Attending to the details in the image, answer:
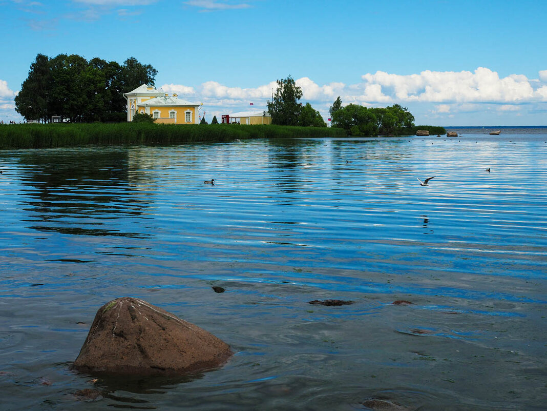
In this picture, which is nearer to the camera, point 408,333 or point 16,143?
point 408,333

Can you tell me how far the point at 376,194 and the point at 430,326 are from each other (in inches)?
482

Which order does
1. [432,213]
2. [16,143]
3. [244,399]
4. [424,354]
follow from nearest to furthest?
[244,399], [424,354], [432,213], [16,143]

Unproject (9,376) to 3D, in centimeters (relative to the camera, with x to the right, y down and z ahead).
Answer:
(-223, 145, 475)

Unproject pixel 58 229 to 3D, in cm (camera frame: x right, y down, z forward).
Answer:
(-446, 50, 1164)

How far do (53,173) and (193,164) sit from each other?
867cm

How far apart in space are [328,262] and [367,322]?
8.69 feet

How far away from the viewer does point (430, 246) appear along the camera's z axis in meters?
9.82

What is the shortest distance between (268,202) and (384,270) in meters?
7.98

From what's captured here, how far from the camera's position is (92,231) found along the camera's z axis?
11375 mm

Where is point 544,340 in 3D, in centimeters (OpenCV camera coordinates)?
(266, 133, 552)

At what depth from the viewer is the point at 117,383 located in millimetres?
4617

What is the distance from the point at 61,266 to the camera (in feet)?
27.7

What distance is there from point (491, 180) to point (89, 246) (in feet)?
58.5

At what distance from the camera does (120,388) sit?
4523 millimetres

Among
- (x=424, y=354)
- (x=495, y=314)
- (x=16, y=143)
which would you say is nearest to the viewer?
(x=424, y=354)

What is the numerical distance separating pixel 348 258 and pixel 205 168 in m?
21.9

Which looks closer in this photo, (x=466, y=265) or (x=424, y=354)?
(x=424, y=354)

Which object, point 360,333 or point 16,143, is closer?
point 360,333

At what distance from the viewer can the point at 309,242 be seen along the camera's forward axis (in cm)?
1009

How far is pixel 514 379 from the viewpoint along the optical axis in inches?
186

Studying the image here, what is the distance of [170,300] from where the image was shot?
673 centimetres

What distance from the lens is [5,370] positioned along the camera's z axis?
16.0 ft
